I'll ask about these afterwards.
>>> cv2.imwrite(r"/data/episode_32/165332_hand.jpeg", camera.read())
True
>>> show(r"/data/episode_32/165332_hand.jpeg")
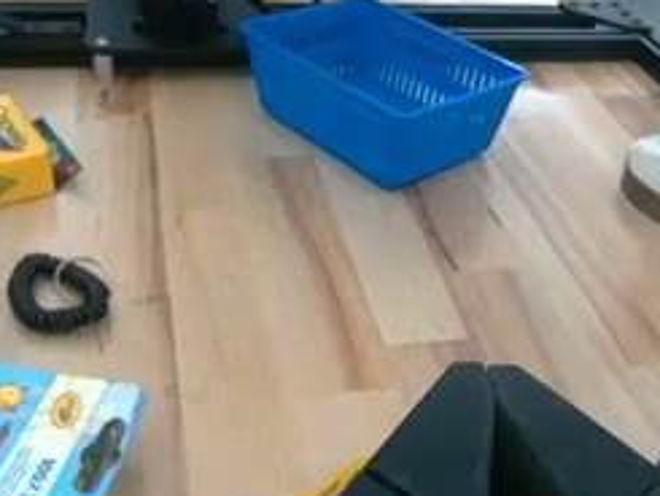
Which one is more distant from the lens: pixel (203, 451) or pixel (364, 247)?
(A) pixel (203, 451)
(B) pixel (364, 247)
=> B
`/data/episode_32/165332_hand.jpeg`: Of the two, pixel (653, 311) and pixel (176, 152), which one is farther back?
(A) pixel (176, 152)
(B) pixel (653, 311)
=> A
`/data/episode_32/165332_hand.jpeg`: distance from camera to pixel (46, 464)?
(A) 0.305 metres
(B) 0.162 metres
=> A
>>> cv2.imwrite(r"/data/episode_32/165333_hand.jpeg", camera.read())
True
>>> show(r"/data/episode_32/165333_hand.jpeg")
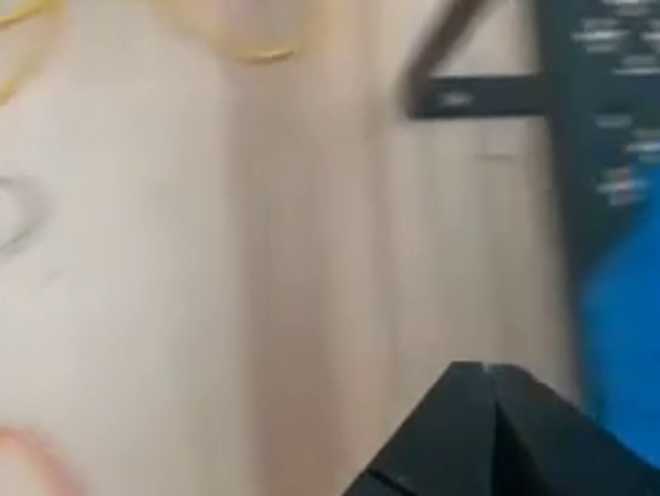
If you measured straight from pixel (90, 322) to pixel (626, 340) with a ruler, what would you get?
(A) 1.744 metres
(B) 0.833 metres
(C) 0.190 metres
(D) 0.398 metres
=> C
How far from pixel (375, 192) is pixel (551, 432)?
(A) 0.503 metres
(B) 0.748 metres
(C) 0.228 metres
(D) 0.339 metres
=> C
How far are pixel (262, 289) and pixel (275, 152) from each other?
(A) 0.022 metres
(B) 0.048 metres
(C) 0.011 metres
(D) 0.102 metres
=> B
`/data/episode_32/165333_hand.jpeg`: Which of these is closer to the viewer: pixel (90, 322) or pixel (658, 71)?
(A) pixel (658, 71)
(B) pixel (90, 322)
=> A
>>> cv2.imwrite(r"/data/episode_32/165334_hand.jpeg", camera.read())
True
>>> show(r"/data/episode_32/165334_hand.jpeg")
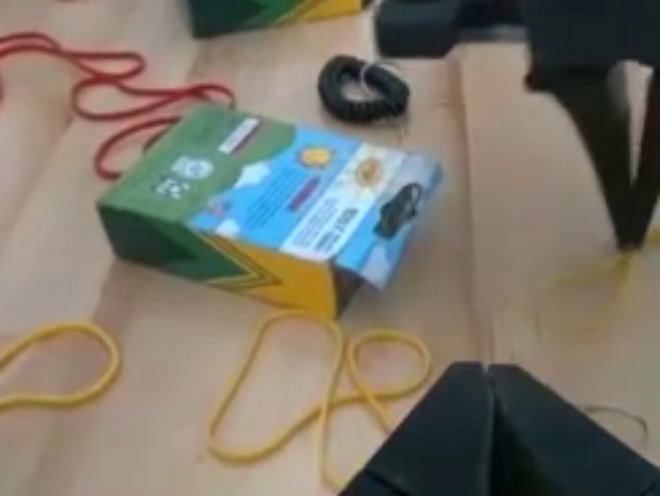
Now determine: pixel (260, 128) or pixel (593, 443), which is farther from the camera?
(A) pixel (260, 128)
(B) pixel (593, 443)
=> A
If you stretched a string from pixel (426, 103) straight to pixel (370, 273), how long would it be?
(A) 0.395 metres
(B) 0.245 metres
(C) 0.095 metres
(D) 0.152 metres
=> D
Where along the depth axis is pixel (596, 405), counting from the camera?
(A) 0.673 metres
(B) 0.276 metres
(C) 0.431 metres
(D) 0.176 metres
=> B
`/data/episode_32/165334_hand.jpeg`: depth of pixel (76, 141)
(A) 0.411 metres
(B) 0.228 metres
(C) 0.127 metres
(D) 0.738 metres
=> A
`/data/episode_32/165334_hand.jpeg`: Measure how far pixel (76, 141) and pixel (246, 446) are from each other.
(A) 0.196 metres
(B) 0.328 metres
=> A
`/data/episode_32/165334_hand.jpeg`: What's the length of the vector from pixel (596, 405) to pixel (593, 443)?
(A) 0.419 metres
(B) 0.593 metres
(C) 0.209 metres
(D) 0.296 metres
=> C
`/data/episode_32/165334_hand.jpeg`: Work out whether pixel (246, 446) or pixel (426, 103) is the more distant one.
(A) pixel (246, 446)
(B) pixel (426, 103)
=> B
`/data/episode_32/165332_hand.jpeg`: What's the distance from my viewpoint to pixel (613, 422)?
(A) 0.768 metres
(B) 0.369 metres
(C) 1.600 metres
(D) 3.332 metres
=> B
